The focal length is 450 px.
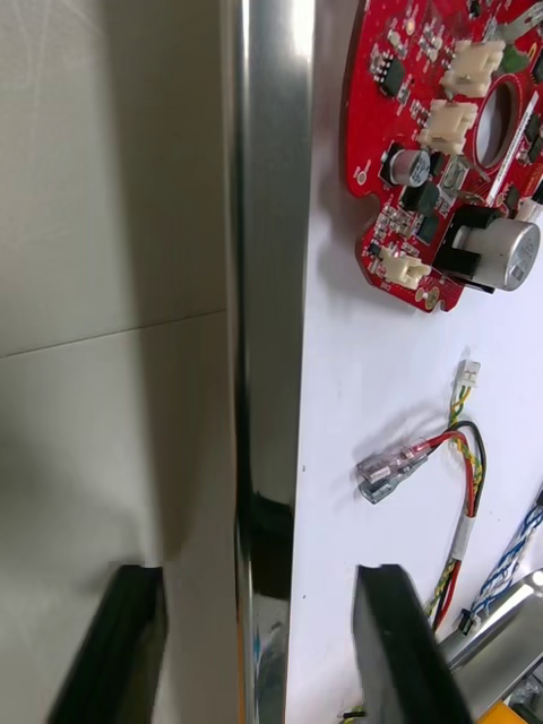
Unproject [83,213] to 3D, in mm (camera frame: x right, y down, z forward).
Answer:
(-29, -24, 73)

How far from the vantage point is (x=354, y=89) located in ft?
0.240

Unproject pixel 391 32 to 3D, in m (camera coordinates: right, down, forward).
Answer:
(0.021, -0.054, 0.073)

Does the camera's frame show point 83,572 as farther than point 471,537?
No

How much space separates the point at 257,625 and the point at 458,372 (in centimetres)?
10.1

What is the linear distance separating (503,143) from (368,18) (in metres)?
0.061

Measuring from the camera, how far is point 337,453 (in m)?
0.129

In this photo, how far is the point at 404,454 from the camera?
0.474ft

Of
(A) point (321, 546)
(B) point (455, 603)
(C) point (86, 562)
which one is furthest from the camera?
(B) point (455, 603)

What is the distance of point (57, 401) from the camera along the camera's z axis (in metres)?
0.081

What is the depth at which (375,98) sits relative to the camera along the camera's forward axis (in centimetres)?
7.6

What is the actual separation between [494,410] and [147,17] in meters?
0.165

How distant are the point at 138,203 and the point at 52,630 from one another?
94 mm

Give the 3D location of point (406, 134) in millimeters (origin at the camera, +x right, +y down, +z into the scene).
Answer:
(28, -43, 84)

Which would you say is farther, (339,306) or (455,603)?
(455,603)

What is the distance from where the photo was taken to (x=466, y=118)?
3.28 inches

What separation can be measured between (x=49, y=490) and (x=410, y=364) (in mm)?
100

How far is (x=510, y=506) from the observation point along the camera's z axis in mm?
217

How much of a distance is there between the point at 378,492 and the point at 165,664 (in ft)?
0.256

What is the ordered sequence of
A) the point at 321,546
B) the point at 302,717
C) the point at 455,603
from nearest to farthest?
the point at 321,546, the point at 302,717, the point at 455,603

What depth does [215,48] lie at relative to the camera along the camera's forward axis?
75 millimetres

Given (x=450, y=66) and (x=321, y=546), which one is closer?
(x=450, y=66)

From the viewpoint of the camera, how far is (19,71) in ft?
0.203
